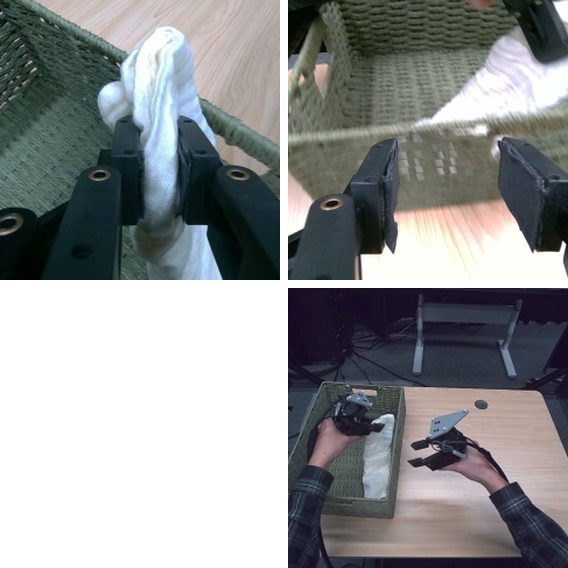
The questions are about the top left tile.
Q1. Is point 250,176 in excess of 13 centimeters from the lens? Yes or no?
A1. no

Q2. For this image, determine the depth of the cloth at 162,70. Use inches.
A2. 4.0 inches

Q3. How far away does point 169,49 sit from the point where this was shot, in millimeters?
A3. 105 millimeters

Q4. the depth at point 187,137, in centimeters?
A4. 9.2 centimeters

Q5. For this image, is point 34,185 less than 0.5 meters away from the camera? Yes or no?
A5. yes

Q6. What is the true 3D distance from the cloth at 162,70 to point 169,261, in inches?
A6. 2.9 inches

